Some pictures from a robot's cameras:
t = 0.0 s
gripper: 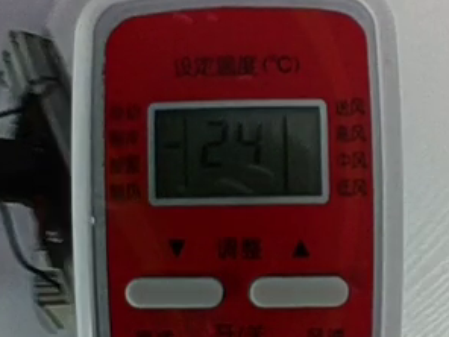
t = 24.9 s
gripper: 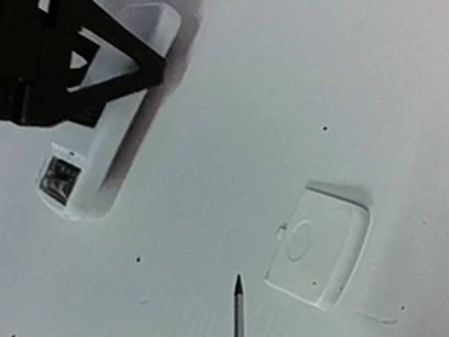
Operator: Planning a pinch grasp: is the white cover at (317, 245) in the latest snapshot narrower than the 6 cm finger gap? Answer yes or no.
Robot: Yes.
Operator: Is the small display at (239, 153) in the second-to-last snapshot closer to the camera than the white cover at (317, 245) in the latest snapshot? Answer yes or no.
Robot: Yes.
